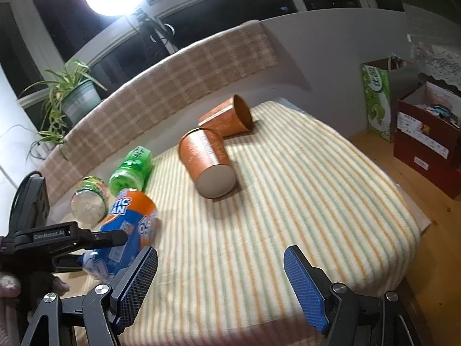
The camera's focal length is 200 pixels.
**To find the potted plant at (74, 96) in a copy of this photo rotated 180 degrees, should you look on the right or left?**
Right

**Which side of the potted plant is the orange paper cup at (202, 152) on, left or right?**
Right

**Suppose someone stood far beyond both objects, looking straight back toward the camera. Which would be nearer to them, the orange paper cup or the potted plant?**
The potted plant

